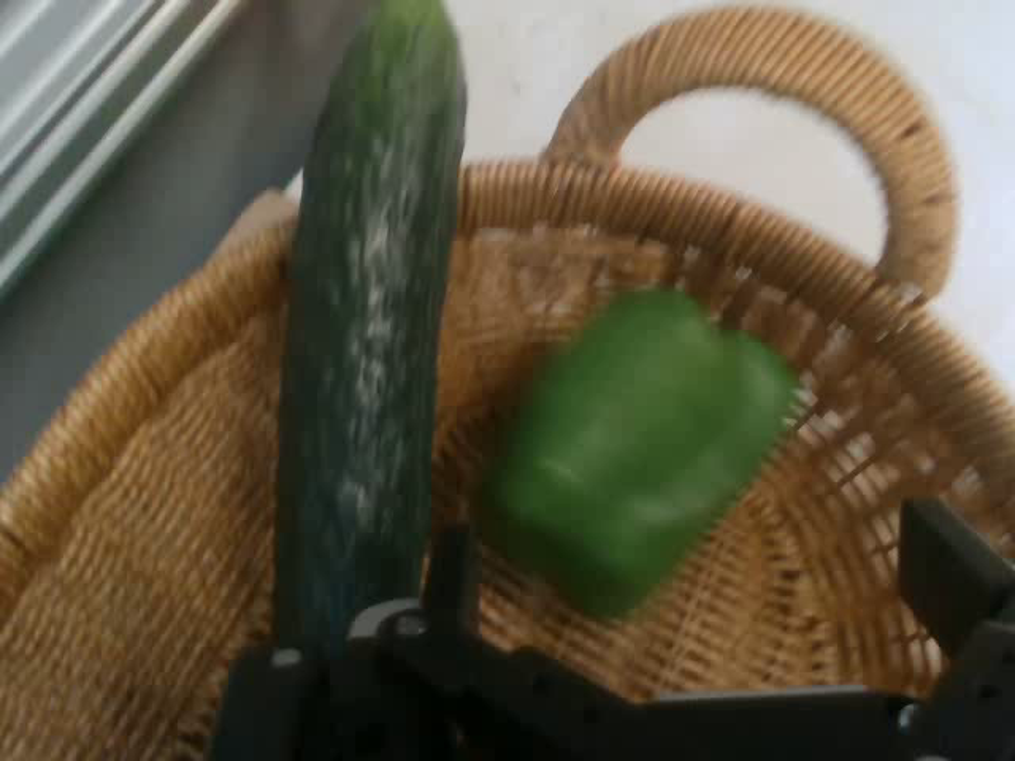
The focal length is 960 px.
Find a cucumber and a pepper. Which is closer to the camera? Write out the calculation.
Cucumber: at (368, 317), depth ≈ 22.0 cm
Pepper: at (635, 446), depth ≈ 25.7 cm
Comparison: 22.0 < 25.7
Closer to the camera: cucumber
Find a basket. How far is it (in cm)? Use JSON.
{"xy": [129, 525], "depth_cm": 26.2}
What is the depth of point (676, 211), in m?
0.28
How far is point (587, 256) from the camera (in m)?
0.29
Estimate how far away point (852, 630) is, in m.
0.28
